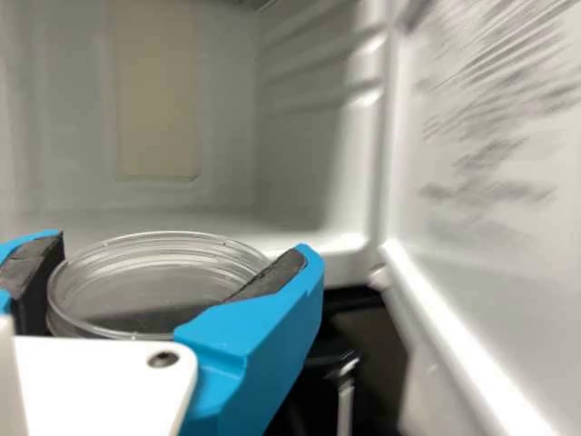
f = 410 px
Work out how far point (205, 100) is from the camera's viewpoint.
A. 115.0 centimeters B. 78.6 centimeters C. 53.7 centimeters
C
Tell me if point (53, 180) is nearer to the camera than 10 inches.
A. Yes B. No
B
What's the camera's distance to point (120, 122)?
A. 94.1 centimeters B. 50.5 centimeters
B
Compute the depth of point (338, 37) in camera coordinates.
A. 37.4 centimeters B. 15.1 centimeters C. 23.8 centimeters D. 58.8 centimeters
A
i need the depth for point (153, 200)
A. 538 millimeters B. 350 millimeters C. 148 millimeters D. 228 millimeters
A
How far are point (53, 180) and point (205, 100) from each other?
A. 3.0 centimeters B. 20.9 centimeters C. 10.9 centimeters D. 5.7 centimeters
B
